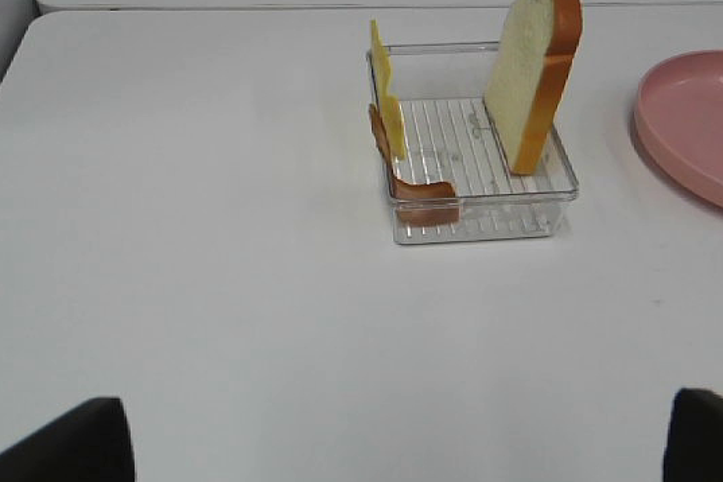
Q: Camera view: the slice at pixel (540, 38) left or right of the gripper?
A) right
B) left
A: A
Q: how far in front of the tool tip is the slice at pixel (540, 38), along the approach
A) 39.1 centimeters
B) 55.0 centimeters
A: A
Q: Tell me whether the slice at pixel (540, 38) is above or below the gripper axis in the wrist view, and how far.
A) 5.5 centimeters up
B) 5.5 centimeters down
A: A
